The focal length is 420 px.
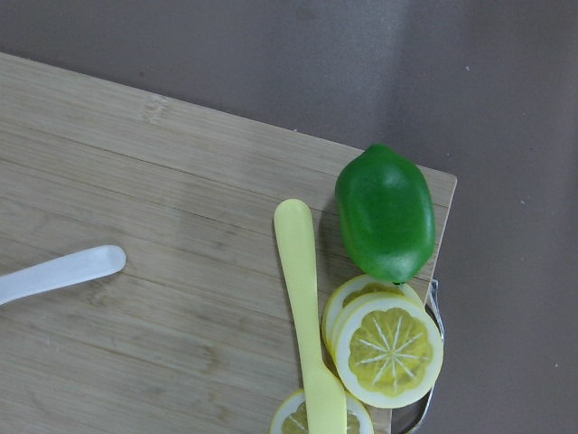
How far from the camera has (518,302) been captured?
0.852 feet

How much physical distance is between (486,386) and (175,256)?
206mm

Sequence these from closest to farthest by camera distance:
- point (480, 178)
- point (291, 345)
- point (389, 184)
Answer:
point (389, 184), point (291, 345), point (480, 178)

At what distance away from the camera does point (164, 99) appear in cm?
25.7

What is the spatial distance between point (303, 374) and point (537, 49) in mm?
253

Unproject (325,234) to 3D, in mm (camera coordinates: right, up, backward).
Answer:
(21, -11, -249)

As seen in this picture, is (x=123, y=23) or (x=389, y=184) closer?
(x=389, y=184)

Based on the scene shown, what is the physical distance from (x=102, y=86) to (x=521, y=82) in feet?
0.873

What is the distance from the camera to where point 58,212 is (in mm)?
253

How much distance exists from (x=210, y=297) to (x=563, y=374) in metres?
0.221

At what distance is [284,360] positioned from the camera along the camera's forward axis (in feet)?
0.800

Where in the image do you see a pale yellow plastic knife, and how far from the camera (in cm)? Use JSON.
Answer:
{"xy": [308, 306], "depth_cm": 23.7}

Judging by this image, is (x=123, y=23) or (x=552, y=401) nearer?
(x=552, y=401)

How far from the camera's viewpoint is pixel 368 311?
22.9 cm

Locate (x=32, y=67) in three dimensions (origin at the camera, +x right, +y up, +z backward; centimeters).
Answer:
(-16.1, 9.3, -26.0)

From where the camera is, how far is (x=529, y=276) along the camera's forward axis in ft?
0.856

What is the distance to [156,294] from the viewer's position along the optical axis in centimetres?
24.9

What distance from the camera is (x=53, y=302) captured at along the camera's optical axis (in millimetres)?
249
